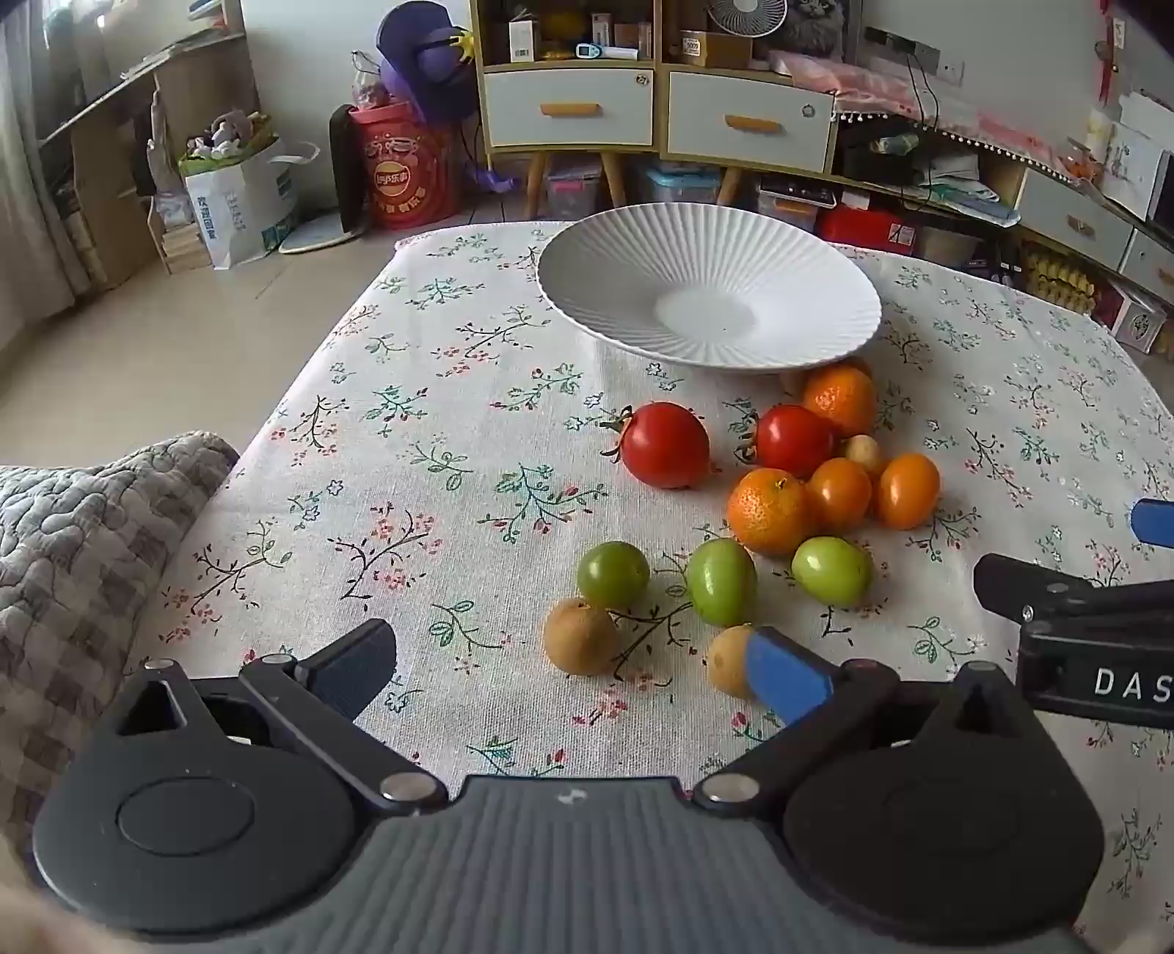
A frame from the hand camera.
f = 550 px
For someone standing behind the camera and facing the same way, is the small brown fruit at pixel (x=580, y=637) to their left or right of the red tomato at pixel (x=792, y=439)? left
Rotating the image by a half turn, which half holds the grey quilted cushion at pixel (x=111, y=531), right or left? right
To spot the red bucket at pixel (x=405, y=153) near the end of an edge-to-edge sweep of the photo, should the sweep begin at the right or left edge? right
